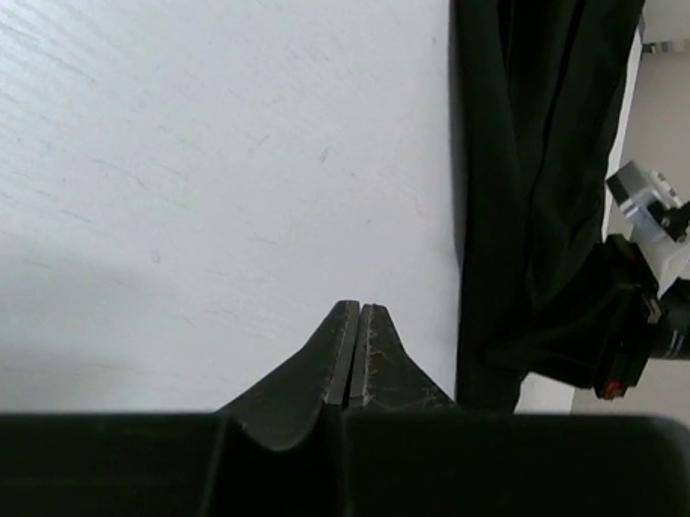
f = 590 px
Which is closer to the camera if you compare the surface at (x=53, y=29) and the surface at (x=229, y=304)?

surface at (x=53, y=29)

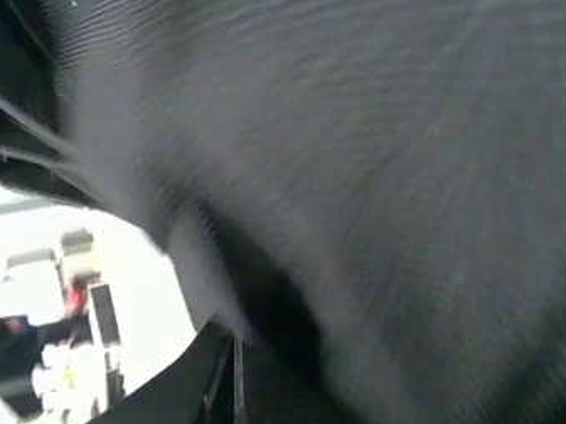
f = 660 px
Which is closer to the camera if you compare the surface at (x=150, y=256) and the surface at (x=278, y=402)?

surface at (x=278, y=402)

